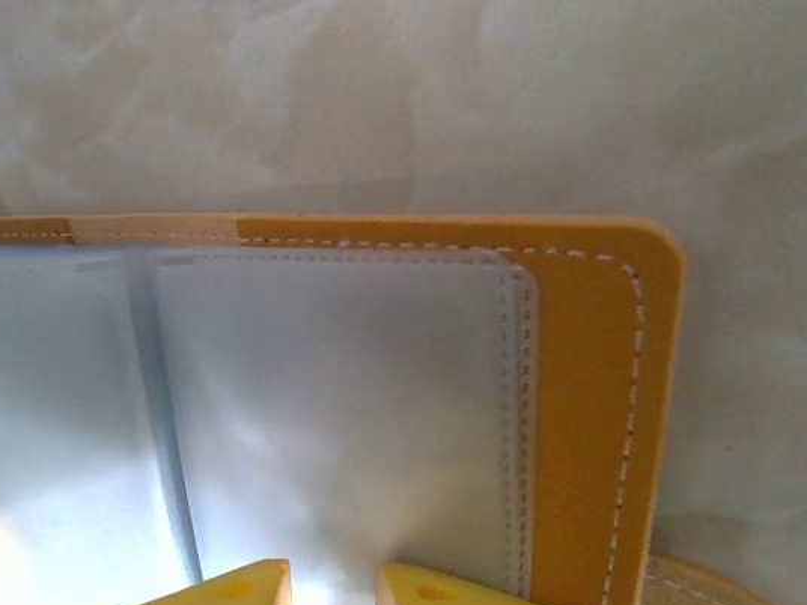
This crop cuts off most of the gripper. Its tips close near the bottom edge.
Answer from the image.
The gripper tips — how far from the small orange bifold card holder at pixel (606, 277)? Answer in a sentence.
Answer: The gap is 61 millimetres.
